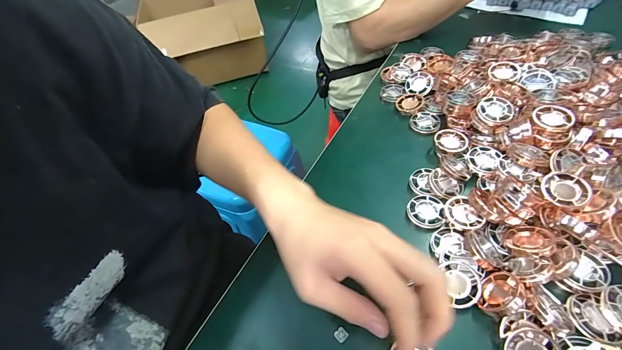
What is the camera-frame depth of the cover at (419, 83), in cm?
44.8
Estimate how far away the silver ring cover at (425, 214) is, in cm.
31.9
